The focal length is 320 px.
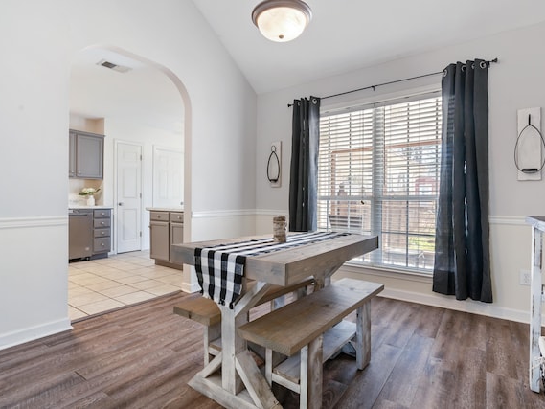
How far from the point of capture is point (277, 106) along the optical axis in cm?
406

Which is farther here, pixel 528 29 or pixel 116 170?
pixel 116 170

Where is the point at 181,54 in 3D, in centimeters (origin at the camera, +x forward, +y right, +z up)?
(327, -92, 152)

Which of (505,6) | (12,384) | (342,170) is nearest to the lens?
(12,384)

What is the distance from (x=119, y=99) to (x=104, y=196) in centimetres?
170

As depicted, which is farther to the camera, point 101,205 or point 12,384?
point 101,205

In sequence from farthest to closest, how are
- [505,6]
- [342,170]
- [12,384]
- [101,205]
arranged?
[101,205] → [342,170] → [505,6] → [12,384]

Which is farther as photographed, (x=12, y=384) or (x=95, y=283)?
(x=95, y=283)

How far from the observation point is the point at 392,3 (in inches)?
111

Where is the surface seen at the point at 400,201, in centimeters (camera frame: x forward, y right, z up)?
(325, 128, 3)

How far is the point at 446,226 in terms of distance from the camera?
2.85 metres

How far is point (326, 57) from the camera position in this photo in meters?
3.46

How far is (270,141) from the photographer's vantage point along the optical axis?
4121mm

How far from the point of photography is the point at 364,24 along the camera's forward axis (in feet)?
9.96

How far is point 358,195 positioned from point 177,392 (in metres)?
2.55

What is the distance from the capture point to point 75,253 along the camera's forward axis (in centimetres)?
488

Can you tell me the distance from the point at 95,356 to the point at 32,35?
2.19 m

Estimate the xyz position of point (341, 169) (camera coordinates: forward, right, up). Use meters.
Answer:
(3.62, 0.77, 0.40)

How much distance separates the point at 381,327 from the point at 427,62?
2.43 meters

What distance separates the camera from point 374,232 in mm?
3407

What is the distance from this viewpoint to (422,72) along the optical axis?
308 centimetres

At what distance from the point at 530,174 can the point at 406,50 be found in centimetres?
155

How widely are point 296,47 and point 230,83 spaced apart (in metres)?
0.89
